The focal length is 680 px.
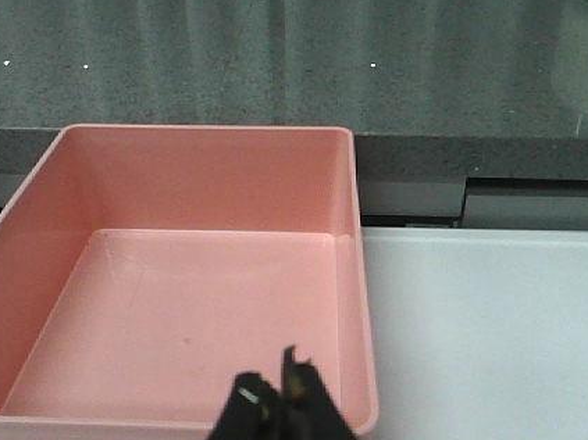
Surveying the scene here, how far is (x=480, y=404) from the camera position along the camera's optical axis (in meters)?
0.449

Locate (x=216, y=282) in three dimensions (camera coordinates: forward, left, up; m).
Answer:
(0.549, 0.063, -0.051)

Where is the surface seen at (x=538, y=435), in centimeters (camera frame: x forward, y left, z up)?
(42.9, -15.0, -13.3)

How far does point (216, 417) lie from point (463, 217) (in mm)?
316

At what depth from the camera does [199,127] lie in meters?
0.562

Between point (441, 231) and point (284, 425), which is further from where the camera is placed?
point (441, 231)

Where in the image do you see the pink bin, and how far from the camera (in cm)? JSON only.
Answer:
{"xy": [117, 424], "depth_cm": 30.2}

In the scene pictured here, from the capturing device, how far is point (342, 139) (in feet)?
1.837

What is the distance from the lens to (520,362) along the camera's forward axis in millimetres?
482

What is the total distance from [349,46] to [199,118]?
0.806ft

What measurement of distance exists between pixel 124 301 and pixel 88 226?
0.341 feet

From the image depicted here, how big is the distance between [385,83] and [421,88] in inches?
1.39

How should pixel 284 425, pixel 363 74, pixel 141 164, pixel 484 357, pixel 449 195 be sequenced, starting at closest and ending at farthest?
1. pixel 284 425
2. pixel 484 357
3. pixel 141 164
4. pixel 449 195
5. pixel 363 74

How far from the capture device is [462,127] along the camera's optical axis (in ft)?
1.953

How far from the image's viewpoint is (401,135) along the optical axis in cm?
58.2

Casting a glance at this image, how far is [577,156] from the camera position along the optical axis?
0.584m

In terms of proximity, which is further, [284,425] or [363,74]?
[363,74]

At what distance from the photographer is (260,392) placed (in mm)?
103
